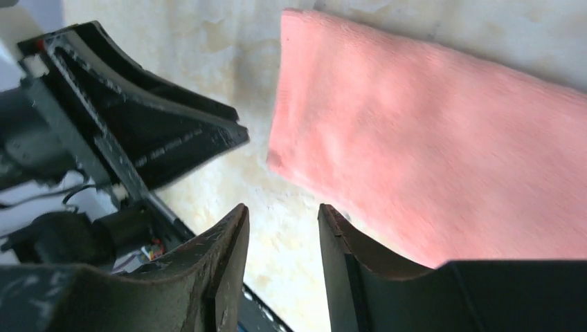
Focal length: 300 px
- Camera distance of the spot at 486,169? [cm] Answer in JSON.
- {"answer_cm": 16.8}
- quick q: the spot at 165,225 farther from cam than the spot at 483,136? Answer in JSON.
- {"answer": true}
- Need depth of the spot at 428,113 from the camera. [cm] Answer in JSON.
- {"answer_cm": 17.6}
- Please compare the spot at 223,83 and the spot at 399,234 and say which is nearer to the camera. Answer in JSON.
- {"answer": "spot at 399,234"}
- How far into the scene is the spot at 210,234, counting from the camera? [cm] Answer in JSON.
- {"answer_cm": 9.9}
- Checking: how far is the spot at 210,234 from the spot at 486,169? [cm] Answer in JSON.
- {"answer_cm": 15.5}
